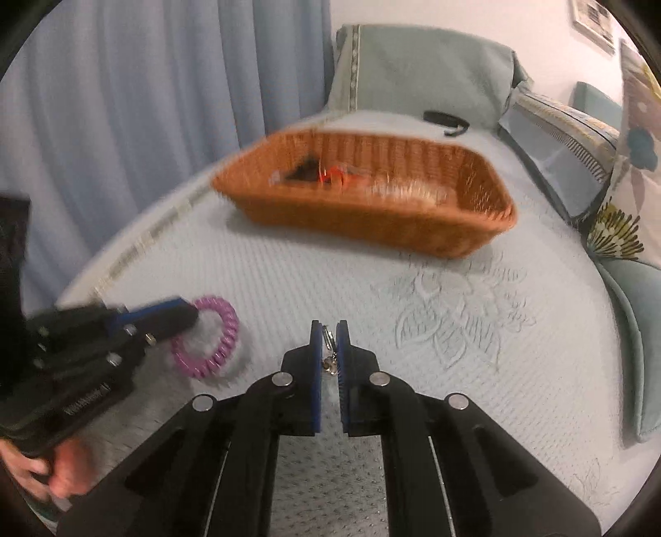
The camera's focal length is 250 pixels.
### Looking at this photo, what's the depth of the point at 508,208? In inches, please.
It's roughly 6.5 in from the lens.

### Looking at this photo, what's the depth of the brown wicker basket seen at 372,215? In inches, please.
It's roughly 7.8 in from the lens.

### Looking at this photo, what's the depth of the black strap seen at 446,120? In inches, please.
It's roughly 29.9 in from the lens.

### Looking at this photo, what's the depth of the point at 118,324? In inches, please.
It's roughly 4.2 in from the lens.

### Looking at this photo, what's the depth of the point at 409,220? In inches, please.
It's roughly 7.4 in from the lens.

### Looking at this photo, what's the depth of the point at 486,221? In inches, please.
It's roughly 6.2 in from the lens.

